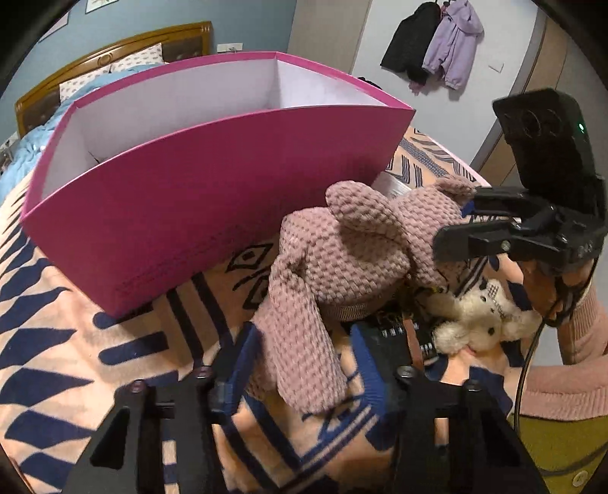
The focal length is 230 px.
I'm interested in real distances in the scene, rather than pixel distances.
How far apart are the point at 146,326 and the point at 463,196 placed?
0.223 meters

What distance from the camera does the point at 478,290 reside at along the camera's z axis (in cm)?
16.3

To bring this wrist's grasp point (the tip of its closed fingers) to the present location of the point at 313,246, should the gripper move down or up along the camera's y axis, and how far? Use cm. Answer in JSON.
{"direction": "up", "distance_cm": 4.5}

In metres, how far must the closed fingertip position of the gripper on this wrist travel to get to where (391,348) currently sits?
0.056

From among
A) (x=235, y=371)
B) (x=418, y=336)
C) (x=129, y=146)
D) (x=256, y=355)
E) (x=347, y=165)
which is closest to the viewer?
(x=235, y=371)

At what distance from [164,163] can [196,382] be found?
0.285ft

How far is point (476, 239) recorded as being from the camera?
9.1 cm

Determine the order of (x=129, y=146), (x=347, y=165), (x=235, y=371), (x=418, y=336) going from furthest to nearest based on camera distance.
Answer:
(x=129, y=146) → (x=347, y=165) → (x=418, y=336) → (x=235, y=371)

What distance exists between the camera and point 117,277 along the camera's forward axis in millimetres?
101

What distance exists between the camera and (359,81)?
192 millimetres

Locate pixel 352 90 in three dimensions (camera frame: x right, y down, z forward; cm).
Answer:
(5.3, -20.1, 20.5)

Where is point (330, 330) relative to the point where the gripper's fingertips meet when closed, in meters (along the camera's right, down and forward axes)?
(0.017, 0.007, 0.023)

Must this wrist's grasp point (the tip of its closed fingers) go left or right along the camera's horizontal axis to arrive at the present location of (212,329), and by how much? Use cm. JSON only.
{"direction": "left", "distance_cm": 5.9}

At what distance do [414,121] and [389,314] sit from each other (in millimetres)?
1688

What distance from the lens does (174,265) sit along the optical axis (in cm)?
13.1

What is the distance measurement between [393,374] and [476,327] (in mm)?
125

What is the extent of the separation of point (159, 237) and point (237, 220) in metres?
0.053

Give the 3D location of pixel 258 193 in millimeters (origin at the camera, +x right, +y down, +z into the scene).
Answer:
(-29, -45, 137)

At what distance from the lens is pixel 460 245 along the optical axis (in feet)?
0.322

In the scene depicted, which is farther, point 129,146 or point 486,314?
point 129,146

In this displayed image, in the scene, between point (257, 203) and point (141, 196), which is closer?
point (141, 196)

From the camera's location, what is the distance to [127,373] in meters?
0.106

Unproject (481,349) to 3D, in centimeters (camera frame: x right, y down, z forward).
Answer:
(14.5, 6.7, 14.5)

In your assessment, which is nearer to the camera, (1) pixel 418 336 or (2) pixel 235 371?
(2) pixel 235 371

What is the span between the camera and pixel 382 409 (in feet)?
0.211

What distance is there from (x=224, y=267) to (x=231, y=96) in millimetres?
271

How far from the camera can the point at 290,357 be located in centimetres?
10.0
